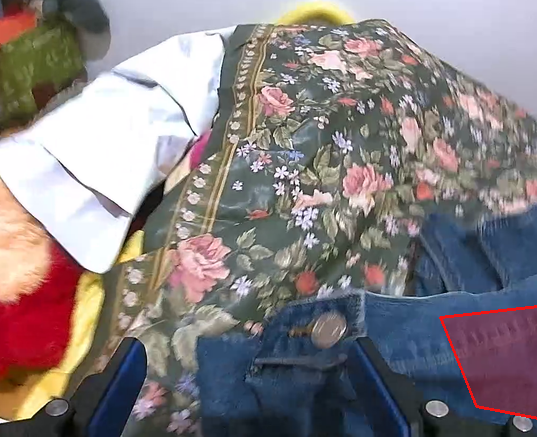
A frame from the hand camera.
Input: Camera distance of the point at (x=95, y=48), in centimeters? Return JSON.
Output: {"estimate_cm": 118.0}
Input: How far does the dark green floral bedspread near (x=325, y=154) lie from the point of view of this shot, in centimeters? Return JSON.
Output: {"estimate_cm": 34.7}
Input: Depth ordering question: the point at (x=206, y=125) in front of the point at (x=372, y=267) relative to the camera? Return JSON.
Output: {"estimate": false}
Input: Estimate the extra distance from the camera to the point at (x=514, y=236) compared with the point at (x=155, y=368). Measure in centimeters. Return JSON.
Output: {"estimate_cm": 4.1}
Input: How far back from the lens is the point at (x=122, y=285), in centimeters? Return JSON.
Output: {"estimate_cm": 23.1}
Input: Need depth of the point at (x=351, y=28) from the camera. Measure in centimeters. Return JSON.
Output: {"estimate_cm": 49.6}
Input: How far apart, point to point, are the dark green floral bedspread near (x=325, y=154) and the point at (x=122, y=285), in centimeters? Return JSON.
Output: {"estimate_cm": 24.2}
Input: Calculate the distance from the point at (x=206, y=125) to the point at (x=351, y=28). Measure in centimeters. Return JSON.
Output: {"estimate_cm": 32.7}
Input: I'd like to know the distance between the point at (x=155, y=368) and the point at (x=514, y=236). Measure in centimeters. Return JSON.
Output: {"estimate_cm": 30.9}
